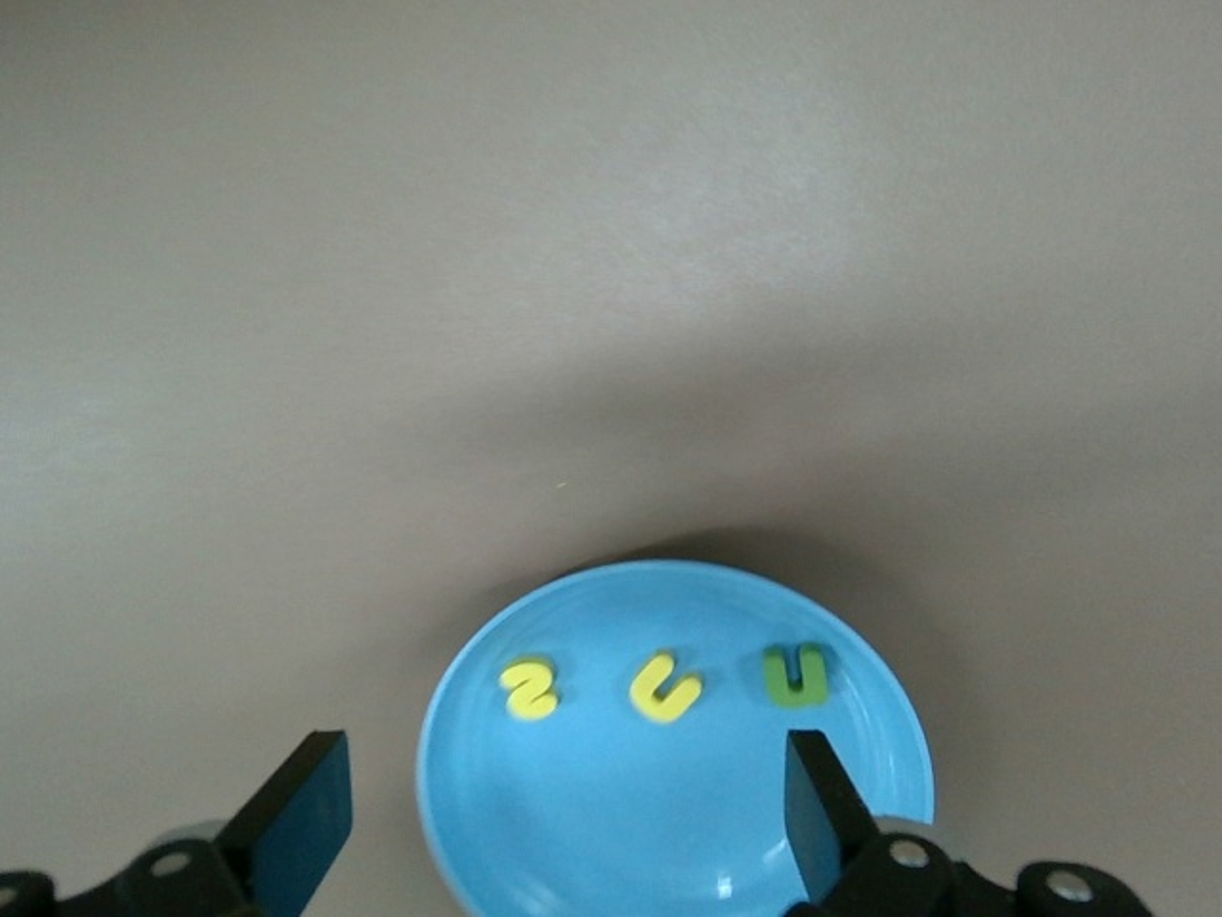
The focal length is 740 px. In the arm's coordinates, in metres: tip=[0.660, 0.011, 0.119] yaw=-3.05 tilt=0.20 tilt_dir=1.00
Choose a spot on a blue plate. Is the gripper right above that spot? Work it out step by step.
Blue plate: pixel (587, 810)
Where the gripper would land: (623, 570)
Gap right in the image ≈ -0.018 m
Gap up in the image ≈ -0.113 m
Image right, in the arm's axes = (cos(yaw), sin(yaw)) = (cos(-3.05), sin(-3.05)) = (-0.996, -0.091)
Image up, in the arm's axes = (-sin(yaw), cos(yaw)) = (0.091, -0.996)
Move = gap right × image right + gap up × image up = -0.018 × (-0.996, -0.091) + (-0.113) × (0.091, -0.996) = (0.008, 0.114) m
Target = tip + move = (0.660, 0.011) + (0.008, 0.114) = (0.668, 0.125) m
Length of the move = √(0.008² + 0.114²) = 0.114 m
Lined up (within 0.02 m)? 0.114 ≥ 0.02, so no
